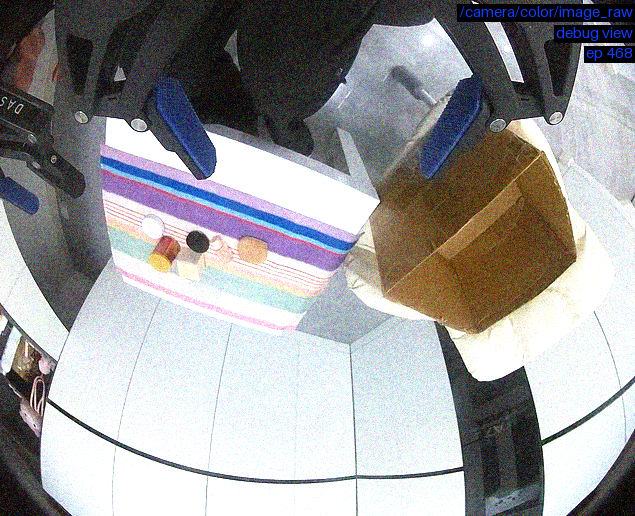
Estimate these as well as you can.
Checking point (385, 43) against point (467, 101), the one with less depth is point (467, 101).
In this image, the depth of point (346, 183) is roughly 0.400 meters.
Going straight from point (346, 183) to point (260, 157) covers 0.148 meters.
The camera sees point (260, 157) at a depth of 0.360 meters.
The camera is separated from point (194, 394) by 0.964 meters.
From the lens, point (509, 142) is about 0.196 meters away.
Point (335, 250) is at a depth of 0.489 meters.
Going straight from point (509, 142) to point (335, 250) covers 0.369 meters.
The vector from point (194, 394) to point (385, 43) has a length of 1.683 meters.
